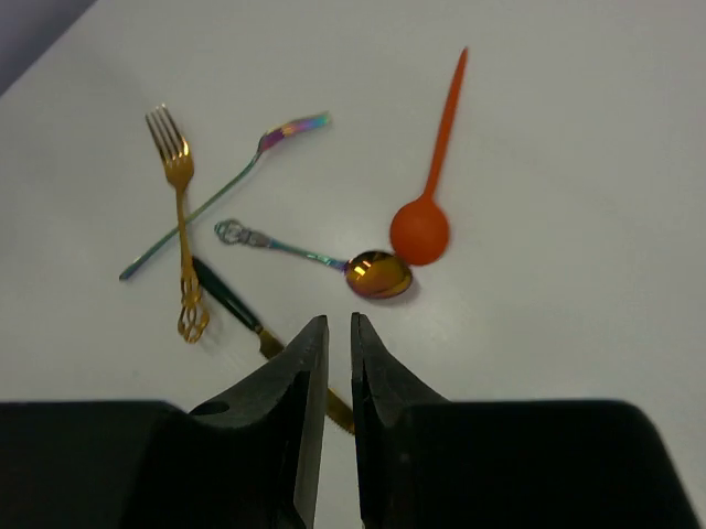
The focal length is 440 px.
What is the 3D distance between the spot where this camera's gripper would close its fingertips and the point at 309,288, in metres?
0.176

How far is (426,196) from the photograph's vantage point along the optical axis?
0.318m

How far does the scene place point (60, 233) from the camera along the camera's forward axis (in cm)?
39.0

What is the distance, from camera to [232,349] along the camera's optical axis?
1.057 ft

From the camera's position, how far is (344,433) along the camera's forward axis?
0.288 m

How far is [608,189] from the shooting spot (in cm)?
29.5

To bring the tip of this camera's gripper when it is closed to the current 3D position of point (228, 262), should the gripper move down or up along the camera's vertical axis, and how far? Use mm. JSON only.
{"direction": "up", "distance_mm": 23}

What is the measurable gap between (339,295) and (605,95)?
0.797ft

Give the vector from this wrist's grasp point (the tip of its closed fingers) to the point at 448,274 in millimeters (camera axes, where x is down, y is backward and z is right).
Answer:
(-14, -154, 70)

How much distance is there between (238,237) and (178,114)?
0.147 metres

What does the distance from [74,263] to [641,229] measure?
1.453ft

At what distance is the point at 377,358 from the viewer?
10.1 cm

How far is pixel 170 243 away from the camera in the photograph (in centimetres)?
36.1

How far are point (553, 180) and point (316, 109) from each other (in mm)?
197

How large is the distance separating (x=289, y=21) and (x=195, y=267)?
0.245 m

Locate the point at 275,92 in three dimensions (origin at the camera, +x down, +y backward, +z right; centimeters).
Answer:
(-15.5, -38.2, -7.0)

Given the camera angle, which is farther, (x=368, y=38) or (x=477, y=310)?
(x=368, y=38)

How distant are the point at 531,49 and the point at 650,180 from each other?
0.137m

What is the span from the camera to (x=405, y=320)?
0.987 ft

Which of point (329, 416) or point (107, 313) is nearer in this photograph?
point (329, 416)

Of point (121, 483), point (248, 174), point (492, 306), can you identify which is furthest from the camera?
point (248, 174)

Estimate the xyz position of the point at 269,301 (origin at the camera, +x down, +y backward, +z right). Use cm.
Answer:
(2.5, -32.7, -6.4)

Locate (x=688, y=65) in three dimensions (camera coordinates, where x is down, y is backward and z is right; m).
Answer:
(-0.144, -0.307, 0.238)

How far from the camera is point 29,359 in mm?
359

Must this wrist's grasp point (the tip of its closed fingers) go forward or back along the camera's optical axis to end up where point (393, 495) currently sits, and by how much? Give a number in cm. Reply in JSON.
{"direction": "back", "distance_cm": 10.6}

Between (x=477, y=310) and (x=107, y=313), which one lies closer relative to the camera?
(x=477, y=310)

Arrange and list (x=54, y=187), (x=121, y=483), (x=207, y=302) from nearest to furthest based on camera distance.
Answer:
1. (x=121, y=483)
2. (x=207, y=302)
3. (x=54, y=187)
